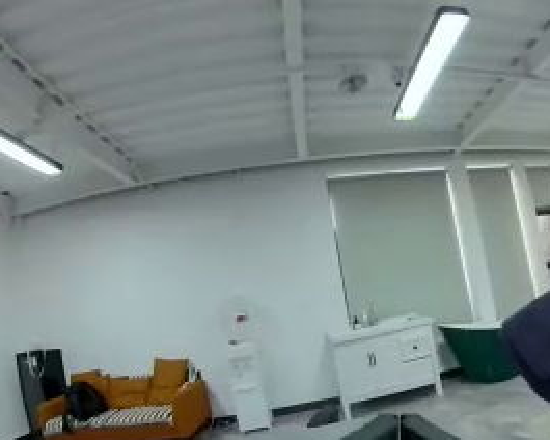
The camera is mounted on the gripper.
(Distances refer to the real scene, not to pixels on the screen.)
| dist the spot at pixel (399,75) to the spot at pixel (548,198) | 2.9 m |
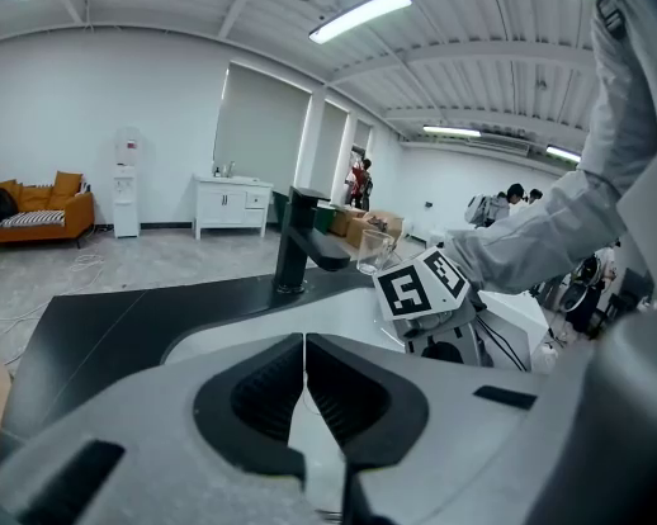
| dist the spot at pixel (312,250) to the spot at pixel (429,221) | 5.3 m |
